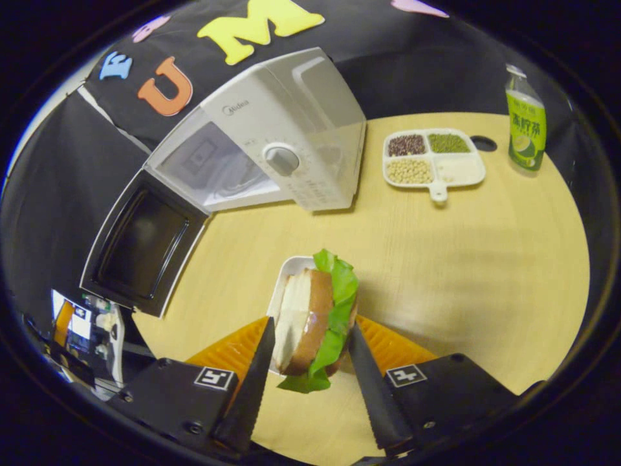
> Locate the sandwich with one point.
(312, 310)
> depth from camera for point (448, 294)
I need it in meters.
0.171 m
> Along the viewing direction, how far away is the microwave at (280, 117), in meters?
0.162 m
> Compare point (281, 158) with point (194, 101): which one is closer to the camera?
point (281, 158)
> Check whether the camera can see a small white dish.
yes
